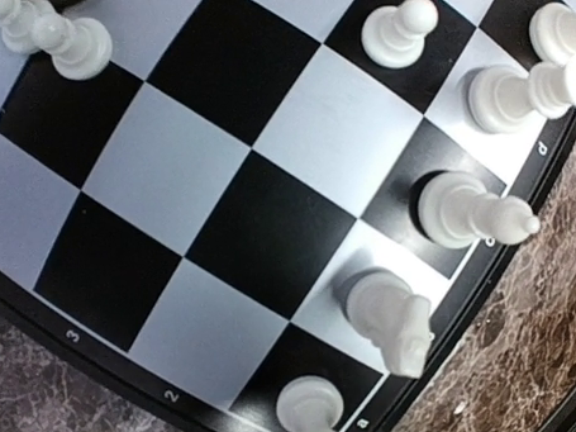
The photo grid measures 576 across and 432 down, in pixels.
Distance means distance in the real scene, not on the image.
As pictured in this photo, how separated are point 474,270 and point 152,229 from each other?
3.37 inches

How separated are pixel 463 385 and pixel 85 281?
0.409ft

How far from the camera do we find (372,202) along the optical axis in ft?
0.35

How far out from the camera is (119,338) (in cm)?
10.6

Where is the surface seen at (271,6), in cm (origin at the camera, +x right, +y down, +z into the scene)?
(-0.4, -5.2, 10.0)

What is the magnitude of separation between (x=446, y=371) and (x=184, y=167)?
105 mm

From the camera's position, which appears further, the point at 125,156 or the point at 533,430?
the point at 533,430

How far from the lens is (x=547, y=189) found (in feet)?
0.37

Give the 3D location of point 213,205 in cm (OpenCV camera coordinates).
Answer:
(-1.8, -0.2, 10.4)

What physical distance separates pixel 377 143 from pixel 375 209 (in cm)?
1.6

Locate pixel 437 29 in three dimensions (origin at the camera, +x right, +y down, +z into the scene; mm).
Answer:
(39, -49, 103)

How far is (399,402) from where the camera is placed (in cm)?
11.4

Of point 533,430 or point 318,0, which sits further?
point 533,430

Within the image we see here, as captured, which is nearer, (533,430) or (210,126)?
(210,126)

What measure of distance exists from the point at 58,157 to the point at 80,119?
0.01 m

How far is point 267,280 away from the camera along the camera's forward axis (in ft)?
0.35

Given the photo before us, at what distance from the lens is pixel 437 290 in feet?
0.36

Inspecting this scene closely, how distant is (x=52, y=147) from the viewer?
9.9 centimetres

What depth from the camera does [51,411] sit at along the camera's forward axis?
0.12 m

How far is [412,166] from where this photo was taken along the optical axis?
0.350ft

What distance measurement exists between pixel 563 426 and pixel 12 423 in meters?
0.22
